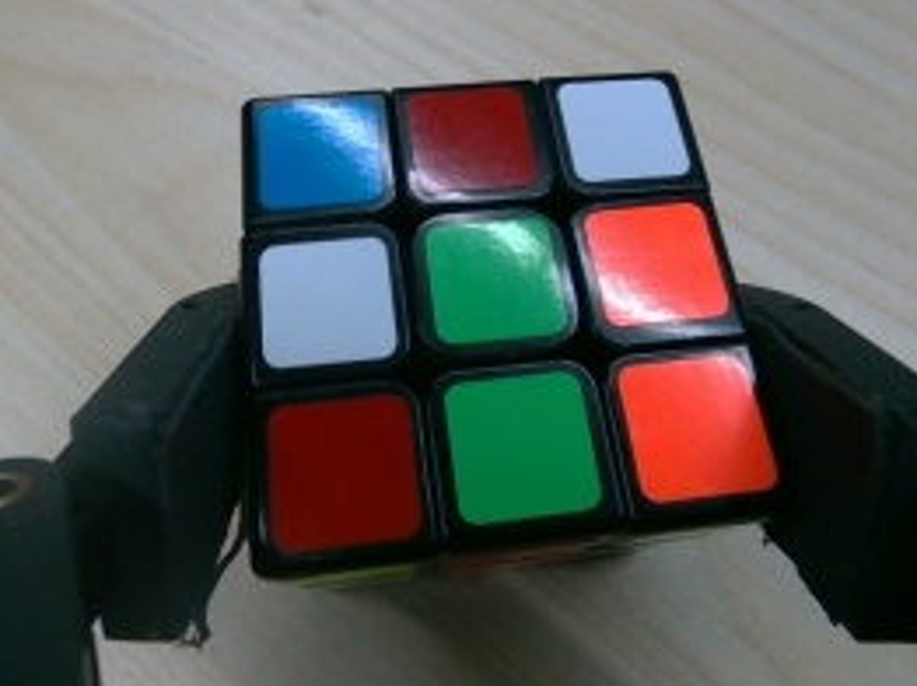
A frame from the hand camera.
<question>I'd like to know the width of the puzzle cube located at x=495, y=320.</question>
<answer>I'd put it at 5.1 centimetres.</answer>
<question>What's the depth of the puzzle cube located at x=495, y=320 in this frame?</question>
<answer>The depth is 7.7 centimetres.</answer>
